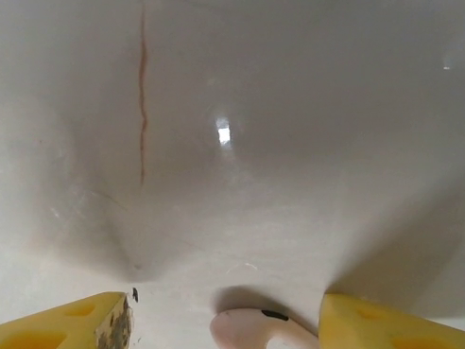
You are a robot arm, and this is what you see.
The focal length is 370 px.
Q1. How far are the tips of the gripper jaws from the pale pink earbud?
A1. ~0.3 in

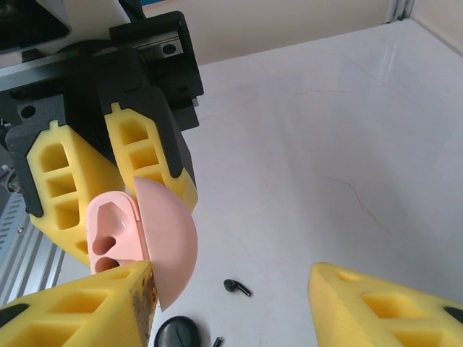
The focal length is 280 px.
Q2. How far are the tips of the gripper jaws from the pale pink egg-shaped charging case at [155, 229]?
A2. ~1.2 in

